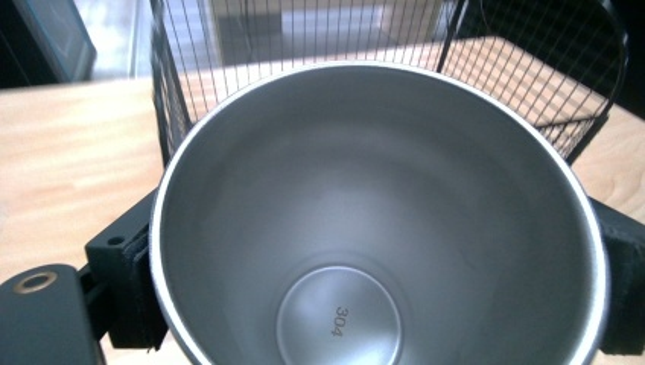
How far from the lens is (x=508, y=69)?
551mm

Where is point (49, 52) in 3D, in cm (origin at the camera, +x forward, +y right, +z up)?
(116.6, -96.9, 46.3)

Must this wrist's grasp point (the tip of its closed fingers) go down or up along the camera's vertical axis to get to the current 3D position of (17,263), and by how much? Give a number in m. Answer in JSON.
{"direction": "down", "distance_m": 0.055}

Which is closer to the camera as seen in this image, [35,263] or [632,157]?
[35,263]

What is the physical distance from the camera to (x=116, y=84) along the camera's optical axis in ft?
1.415

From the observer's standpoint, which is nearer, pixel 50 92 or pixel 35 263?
pixel 35 263

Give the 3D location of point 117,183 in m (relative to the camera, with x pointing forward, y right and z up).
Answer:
(0.311, -0.193, -0.001)

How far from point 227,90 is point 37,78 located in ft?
3.499

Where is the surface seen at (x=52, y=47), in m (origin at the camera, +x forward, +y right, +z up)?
(1.211, -0.995, 0.497)

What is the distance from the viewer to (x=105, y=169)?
32.3 centimetres

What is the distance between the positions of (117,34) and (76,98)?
1926 mm

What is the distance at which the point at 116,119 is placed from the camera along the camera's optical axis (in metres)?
0.380

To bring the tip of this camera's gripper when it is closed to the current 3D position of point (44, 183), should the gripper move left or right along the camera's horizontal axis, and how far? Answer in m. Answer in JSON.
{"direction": "left", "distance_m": 0.269}

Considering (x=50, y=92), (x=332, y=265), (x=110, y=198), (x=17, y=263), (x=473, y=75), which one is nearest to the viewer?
(x=332, y=265)

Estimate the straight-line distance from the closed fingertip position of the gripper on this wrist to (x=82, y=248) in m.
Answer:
0.253

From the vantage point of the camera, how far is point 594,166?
381 millimetres

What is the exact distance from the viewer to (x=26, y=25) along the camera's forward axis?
1.035 meters

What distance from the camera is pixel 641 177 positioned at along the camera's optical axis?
0.374 meters

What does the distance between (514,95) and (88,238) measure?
559 millimetres

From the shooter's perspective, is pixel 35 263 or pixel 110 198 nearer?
pixel 35 263

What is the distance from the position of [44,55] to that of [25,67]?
9.9cm

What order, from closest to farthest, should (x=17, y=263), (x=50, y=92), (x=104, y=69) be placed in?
(x=17, y=263) < (x=50, y=92) < (x=104, y=69)

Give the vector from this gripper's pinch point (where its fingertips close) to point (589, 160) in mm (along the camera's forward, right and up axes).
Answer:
(275, 308, 32)

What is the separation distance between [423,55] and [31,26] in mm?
1264

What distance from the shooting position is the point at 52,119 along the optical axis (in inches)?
14.68

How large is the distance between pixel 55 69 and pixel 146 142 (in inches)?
47.04

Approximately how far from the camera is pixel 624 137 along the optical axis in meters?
0.428
